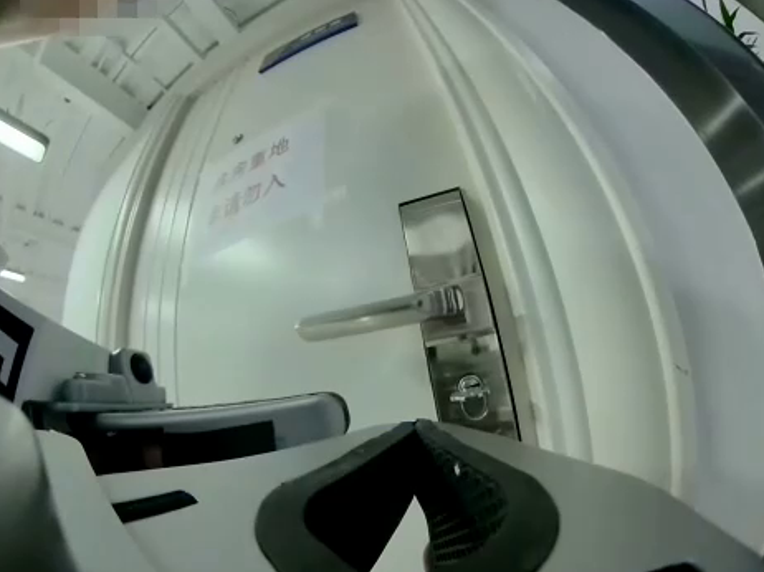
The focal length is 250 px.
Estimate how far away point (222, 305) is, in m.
0.31
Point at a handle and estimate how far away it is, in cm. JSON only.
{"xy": [442, 303], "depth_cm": 16.9}
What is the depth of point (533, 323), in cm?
18.2
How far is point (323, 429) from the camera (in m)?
0.11
